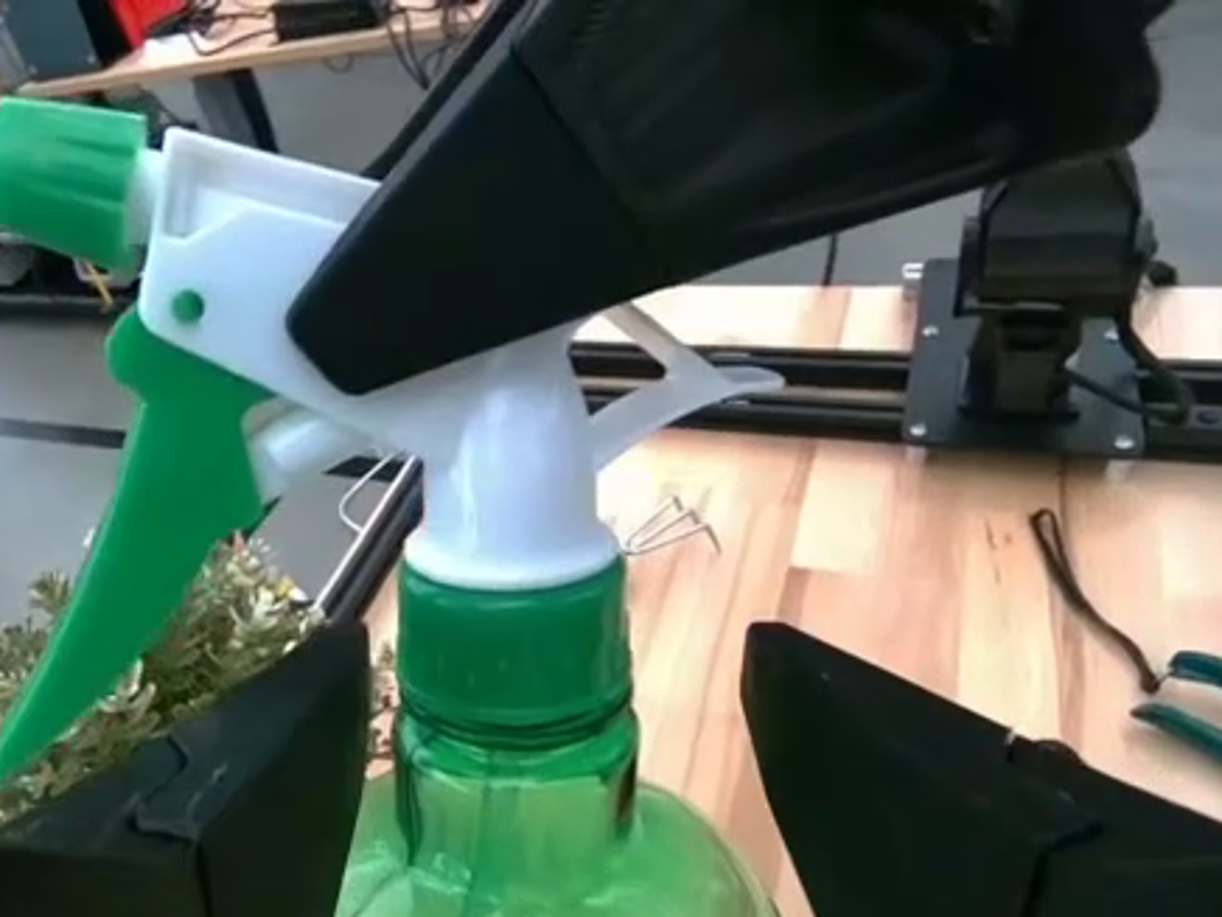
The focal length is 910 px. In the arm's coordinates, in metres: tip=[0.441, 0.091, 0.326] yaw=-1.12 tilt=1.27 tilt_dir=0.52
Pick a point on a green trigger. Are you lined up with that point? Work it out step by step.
Green trigger: at (127, 531)
Spot straight below the gripper: (564, 671)
Offset right in the image ~ -0.047 m
Offset up in the image ~ 0.007 m
Image right, in the arm's axes = (cos(yaw), sin(yaw)) = (cos(-1.12), sin(-1.12)) = (0.436, -0.900)
Image up, in the arm's axes = (-sin(yaw), cos(yaw)) = (0.900, 0.436)
Move = offset right * image right + offset up * image up = -0.047 * (0.436, -0.900) + 0.007 * (0.900, 0.436) = (-0.014, 0.045) m
Goal = tip + move = (0.441, 0.091) + (-0.014, 0.045) = (0.427, 0.136) m
Distance to move = sqrt((-0.014)**2 + 0.045**2) = 0.047 m
Lined up (within 0.02 m)? 0.047 >= 0.02, so no
